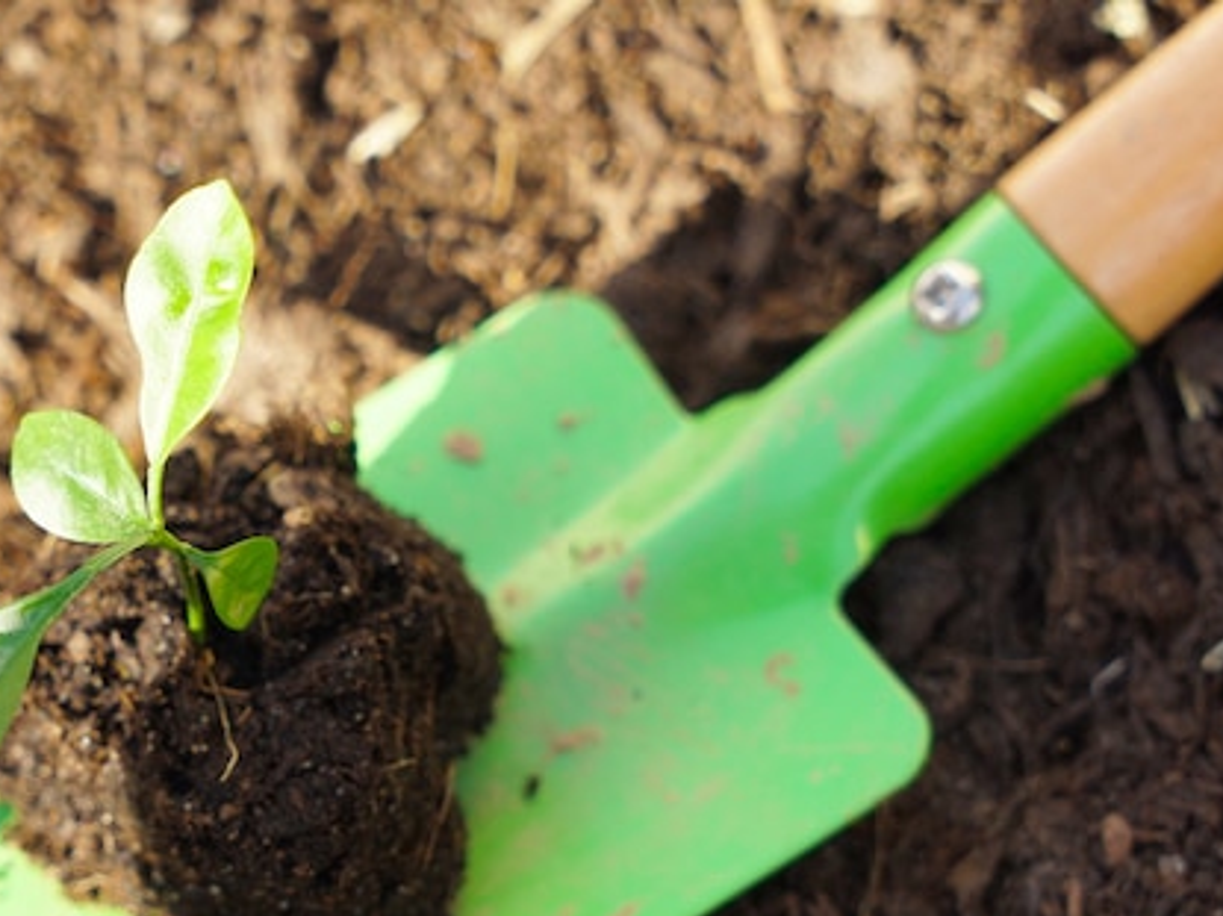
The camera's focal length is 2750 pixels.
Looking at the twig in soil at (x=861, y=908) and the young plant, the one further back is the twig in soil.
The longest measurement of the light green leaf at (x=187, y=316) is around 2.7 cm.
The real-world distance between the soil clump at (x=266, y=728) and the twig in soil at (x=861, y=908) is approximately 6.4 cm.
